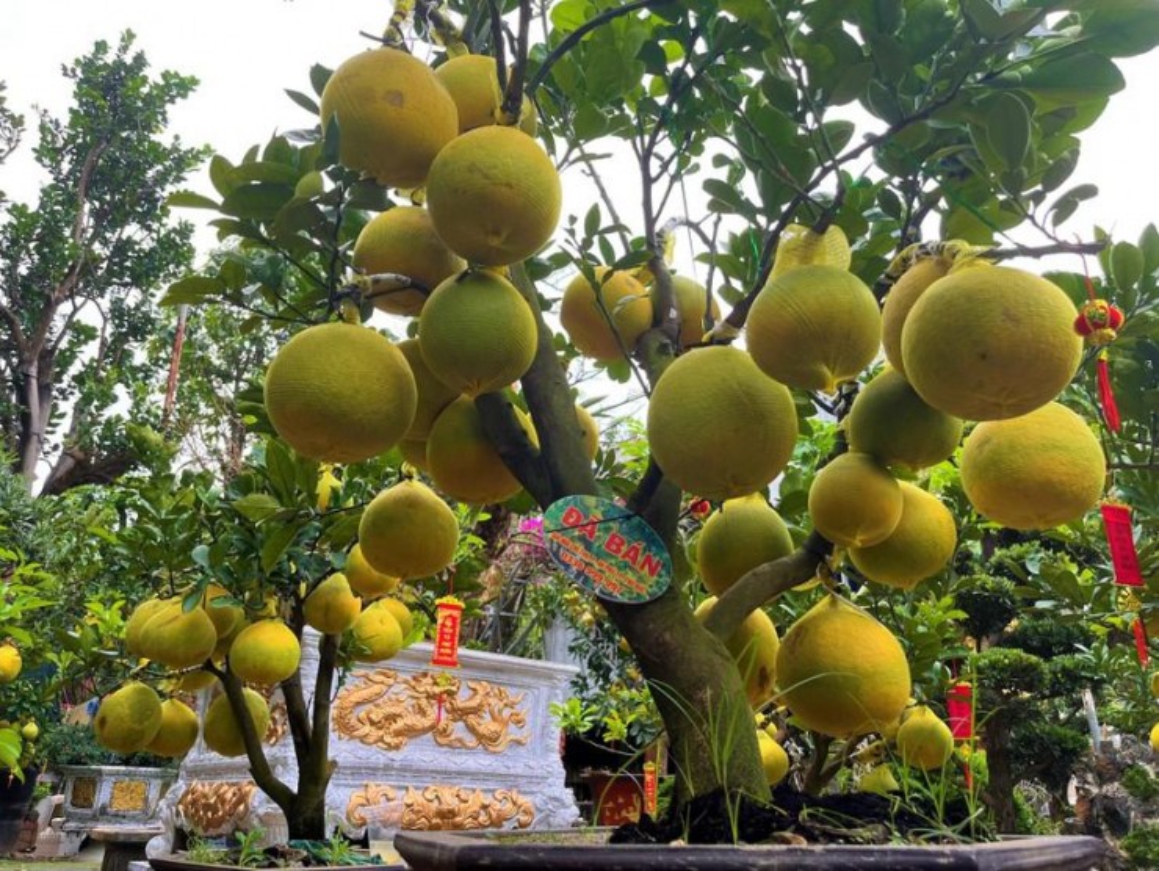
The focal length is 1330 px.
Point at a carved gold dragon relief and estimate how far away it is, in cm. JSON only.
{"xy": [420, 713], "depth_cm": 416.4}
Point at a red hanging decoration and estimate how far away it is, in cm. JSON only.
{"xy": [1101, 336], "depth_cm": 145.2}
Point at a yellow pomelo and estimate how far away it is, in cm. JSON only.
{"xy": [990, 343], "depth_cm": 125.2}
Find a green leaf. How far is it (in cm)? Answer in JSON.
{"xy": [1009, 129], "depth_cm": 129.2}
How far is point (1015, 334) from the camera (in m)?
1.253
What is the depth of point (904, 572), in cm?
153.9
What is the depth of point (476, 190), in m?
1.380
